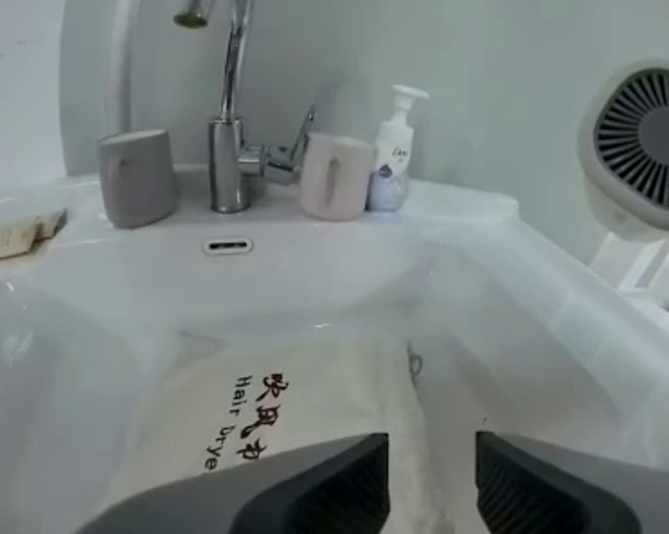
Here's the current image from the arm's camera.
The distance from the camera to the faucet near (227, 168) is 32 centimeters.
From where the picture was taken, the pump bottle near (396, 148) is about 34 centimeters away.
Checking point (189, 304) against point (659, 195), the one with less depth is point (659, 195).
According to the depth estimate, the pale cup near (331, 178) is 31 centimeters from the camera.
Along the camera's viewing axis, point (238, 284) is 34 centimeters out.
